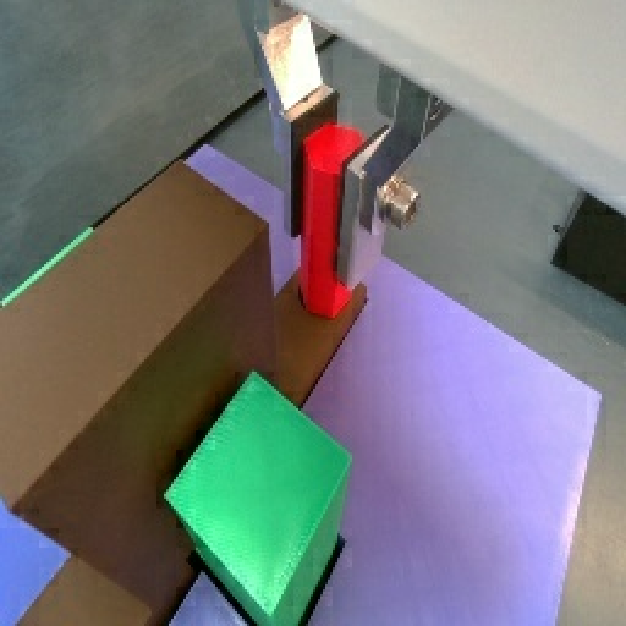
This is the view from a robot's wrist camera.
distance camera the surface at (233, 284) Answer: 8.7 centimetres.
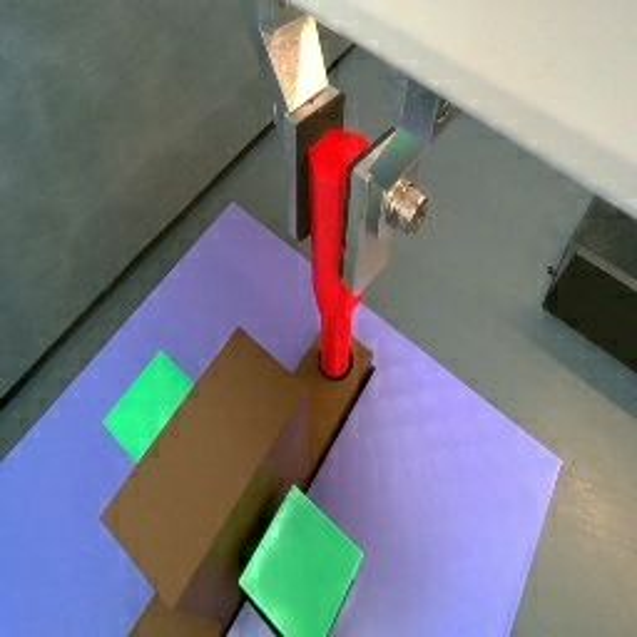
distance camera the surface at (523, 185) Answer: 35.6 centimetres.
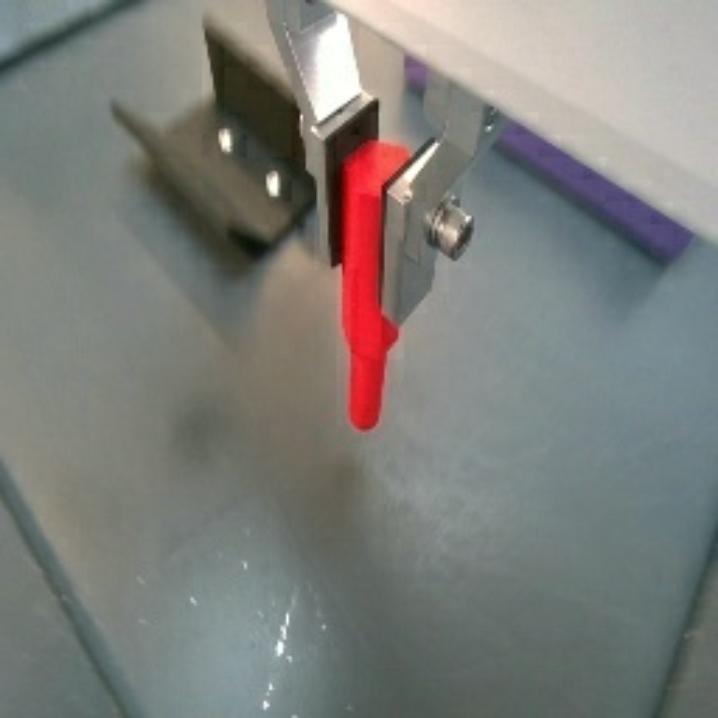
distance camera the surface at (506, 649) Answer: 20.0 centimetres.
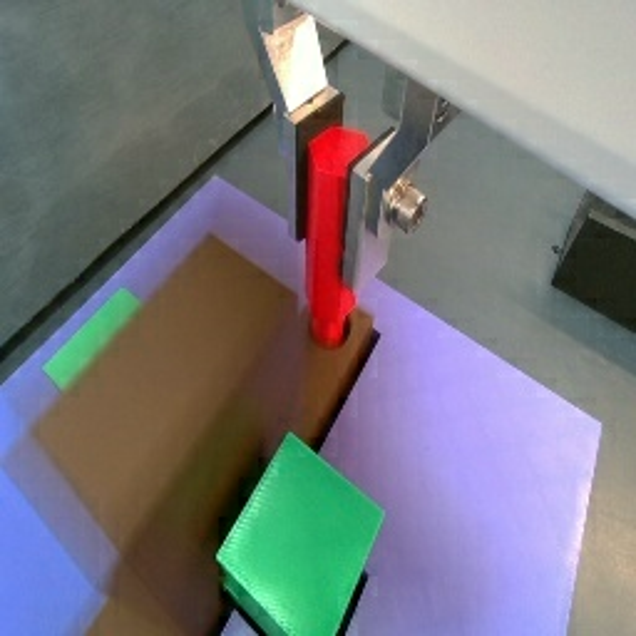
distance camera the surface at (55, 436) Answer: 7.8 centimetres.
